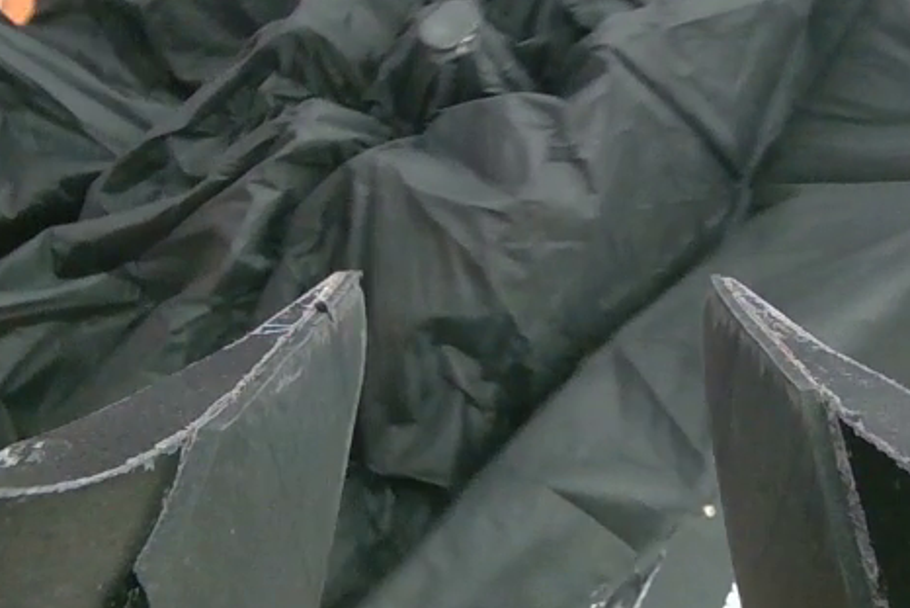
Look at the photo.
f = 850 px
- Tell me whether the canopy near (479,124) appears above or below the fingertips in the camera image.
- Above
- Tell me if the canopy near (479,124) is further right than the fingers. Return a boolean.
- False
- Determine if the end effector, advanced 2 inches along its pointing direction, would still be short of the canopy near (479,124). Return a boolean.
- True
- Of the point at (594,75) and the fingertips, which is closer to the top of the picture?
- The point at (594,75)
